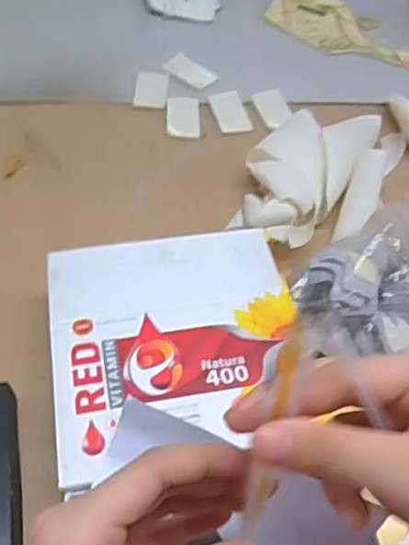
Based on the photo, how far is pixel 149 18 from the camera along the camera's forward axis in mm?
681

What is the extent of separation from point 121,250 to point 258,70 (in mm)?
321

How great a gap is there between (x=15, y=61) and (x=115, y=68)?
0.100 metres

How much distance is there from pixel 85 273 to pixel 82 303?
0.076ft

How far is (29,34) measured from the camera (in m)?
0.650

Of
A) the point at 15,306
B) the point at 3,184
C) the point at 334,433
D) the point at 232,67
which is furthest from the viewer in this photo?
the point at 232,67

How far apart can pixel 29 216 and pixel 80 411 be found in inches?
8.86

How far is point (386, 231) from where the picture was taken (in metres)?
0.406

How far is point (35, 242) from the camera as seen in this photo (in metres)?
0.492

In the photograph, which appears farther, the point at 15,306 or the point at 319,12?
the point at 319,12

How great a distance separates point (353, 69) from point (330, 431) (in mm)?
545

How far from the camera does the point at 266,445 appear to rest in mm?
199

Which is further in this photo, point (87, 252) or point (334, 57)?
point (334, 57)

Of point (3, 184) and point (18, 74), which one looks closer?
point (3, 184)

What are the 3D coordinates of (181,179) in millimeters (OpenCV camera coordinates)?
(-20, -81, 534)

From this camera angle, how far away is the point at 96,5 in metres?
0.687

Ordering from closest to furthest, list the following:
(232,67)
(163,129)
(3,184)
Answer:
(3,184) → (163,129) → (232,67)

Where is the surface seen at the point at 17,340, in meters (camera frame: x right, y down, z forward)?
(-0.135, 0.050, 0.435)

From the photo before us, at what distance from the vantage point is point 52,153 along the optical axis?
541 millimetres

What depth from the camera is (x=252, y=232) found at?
0.428 meters

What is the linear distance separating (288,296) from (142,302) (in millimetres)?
95

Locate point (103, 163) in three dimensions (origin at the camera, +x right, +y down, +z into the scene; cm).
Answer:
(-9.0, -9.7, 54.4)

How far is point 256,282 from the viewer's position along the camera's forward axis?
400 millimetres
